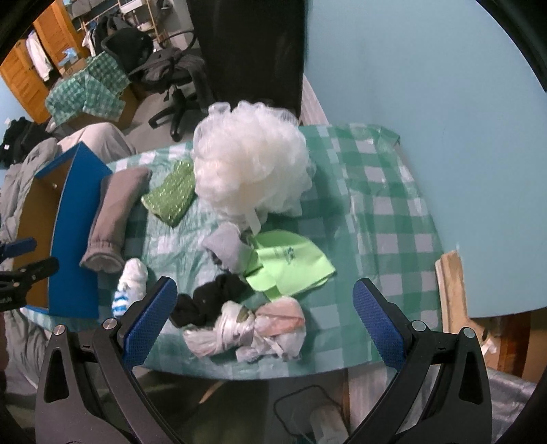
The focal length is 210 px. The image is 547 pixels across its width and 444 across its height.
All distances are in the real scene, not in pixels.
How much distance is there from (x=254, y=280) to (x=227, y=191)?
4.32 inches

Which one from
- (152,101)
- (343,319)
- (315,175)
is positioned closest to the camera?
(343,319)

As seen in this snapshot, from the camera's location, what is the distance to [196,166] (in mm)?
233

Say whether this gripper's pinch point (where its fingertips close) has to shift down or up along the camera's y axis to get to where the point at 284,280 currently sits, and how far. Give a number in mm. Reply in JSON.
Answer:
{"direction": "down", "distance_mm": 32}

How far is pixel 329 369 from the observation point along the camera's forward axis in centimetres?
21.1

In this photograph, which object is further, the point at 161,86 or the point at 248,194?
the point at 161,86

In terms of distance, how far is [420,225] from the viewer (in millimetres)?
270

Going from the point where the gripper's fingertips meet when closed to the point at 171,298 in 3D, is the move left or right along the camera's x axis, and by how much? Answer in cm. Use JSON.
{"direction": "left", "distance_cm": 5.1}

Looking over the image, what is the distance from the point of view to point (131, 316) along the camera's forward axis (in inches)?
2.71

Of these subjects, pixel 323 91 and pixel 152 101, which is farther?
pixel 152 101

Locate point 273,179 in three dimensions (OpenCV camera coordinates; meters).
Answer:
(0.009, -0.041, 0.204)

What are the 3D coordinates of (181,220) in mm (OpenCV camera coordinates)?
(-128, -2, 308)

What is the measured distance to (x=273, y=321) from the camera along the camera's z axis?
0.21 m

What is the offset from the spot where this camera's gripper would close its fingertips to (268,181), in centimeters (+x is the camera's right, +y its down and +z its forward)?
(0.3, -7.6, 7.5)

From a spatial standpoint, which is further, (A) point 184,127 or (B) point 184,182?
(A) point 184,127

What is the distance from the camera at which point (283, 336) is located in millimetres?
205

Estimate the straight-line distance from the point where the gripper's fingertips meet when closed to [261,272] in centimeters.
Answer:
12.9

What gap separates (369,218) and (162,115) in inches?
64.73

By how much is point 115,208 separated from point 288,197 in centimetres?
26.1

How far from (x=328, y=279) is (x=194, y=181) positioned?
0.808 ft

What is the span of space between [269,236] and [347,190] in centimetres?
14.1

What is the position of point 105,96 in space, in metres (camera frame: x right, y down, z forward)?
(-1.209, -0.953, 1.042)

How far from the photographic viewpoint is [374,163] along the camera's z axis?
0.32 m

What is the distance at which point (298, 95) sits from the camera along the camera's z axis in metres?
1.03

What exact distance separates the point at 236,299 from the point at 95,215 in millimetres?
287

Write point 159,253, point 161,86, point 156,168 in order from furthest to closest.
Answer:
1. point 161,86
2. point 156,168
3. point 159,253

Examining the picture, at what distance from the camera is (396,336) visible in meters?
0.06
